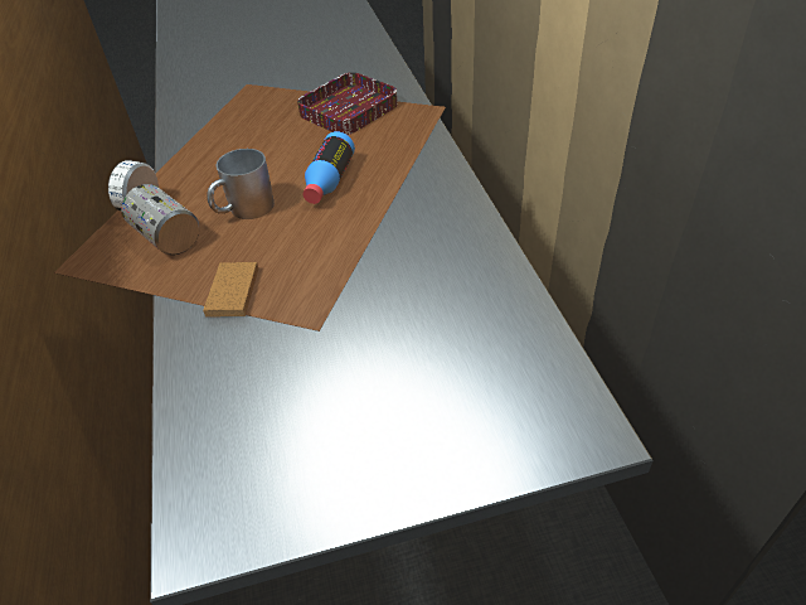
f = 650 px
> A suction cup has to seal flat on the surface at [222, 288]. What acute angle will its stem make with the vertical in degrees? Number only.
0
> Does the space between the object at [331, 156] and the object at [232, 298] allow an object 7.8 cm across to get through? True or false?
true
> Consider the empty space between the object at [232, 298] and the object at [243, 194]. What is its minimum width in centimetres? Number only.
10.8
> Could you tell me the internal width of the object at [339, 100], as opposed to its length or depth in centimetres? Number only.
13.4
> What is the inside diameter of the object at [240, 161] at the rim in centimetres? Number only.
7.2
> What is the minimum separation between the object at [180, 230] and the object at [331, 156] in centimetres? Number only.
16.7
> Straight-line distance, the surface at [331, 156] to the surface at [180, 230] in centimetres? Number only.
27.2
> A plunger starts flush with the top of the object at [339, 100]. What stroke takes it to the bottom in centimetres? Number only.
2.5
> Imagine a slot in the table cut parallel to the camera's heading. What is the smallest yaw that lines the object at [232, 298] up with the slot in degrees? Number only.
5
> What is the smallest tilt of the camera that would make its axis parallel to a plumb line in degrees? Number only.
45
